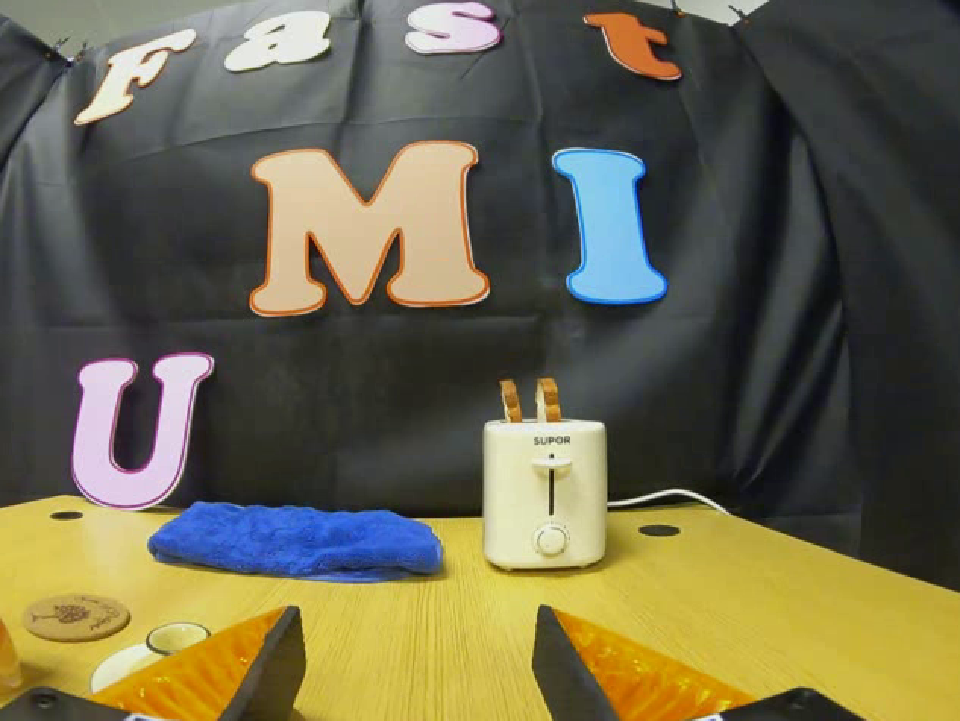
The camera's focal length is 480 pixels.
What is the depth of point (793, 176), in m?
0.583
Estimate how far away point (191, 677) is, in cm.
8.9
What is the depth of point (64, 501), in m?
0.709
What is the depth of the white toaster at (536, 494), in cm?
48.0
